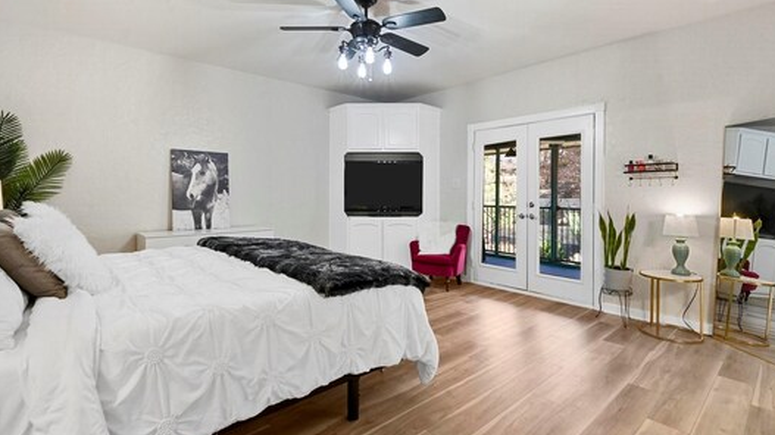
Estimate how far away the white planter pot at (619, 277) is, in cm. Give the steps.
Endpoints: (603, 278), (633, 278)
Actual size ≈ 27.5 cm
Apparent size = 633 - 603 = 30 px
Focal length ≈ 390 px
Depth = focal length · actual size / apparent size = 390 · 27.5 / 30 = 357.5 cm
